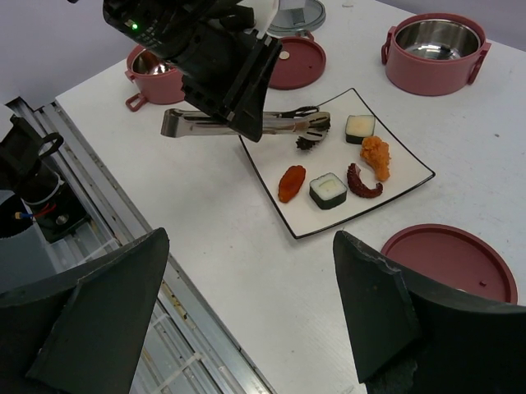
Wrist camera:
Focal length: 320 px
the square plate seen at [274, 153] offset left or right of the fingertips - 2cm to the right
forward distance from fingertips along the gripper's pointing direction to the square plate - 30cm
